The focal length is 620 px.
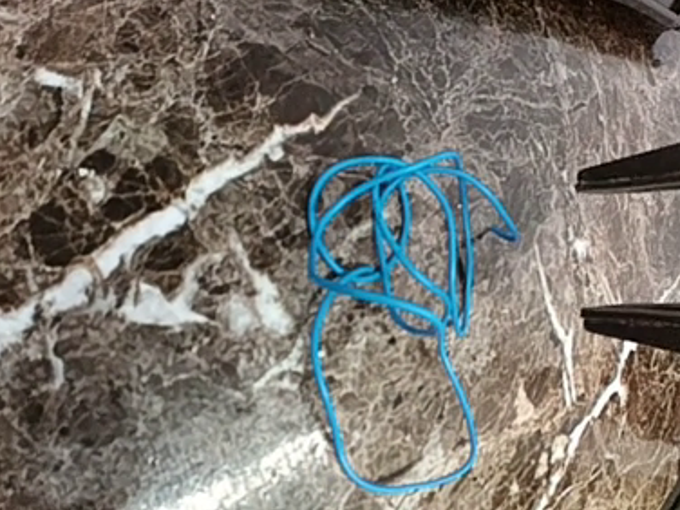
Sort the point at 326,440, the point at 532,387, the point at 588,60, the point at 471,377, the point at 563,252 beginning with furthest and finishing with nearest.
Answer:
the point at 588,60
the point at 563,252
the point at 532,387
the point at 471,377
the point at 326,440

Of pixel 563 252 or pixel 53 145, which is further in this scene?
pixel 563 252

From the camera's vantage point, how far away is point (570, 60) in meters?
0.276

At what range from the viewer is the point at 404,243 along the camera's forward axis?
18.2 centimetres

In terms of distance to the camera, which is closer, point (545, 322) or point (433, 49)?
point (433, 49)

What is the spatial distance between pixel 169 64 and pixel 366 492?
124mm

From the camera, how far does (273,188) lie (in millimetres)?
155

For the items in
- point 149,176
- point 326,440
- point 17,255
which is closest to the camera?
point 17,255

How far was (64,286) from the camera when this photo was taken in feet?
0.386

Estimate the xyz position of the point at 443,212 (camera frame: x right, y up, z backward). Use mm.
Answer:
(33, 14, -197)

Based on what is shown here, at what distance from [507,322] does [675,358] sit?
18.8cm

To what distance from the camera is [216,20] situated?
0.149 m

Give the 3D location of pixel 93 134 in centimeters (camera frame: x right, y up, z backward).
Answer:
(-5.3, 2.7, -12.5)

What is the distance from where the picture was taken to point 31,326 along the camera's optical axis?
0.368 ft

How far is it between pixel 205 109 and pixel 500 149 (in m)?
0.121

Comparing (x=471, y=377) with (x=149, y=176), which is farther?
(x=471, y=377)

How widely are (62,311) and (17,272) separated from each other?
1.3cm

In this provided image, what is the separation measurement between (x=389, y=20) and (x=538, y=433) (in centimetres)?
15.7

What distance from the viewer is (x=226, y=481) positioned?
0.449 ft

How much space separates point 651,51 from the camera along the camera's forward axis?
367 millimetres

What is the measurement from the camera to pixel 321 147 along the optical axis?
0.167 m

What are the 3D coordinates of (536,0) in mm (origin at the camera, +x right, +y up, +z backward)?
(93, 116, -262)

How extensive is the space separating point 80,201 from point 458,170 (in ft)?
0.412
